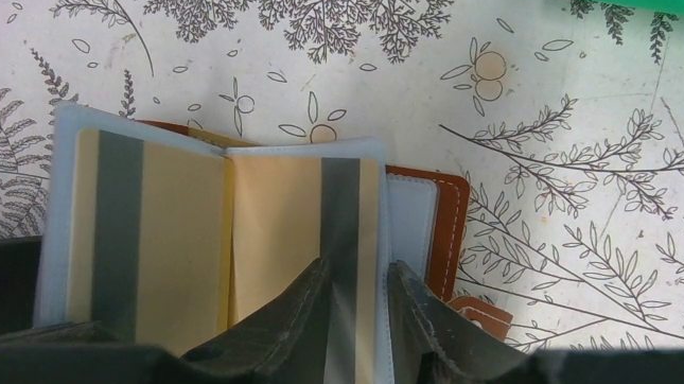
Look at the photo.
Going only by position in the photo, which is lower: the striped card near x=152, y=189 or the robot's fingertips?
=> the robot's fingertips
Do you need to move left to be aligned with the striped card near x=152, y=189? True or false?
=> true
